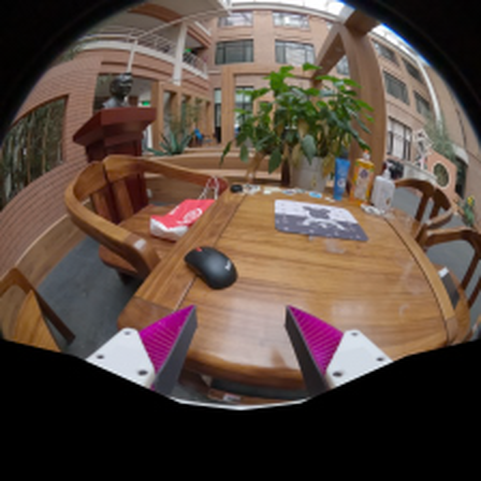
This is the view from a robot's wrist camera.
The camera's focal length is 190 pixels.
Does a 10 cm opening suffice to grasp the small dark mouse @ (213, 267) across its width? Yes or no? Yes.
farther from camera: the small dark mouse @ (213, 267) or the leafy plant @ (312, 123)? The leafy plant.
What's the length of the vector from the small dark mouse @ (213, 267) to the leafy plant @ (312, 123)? 110.3 cm.
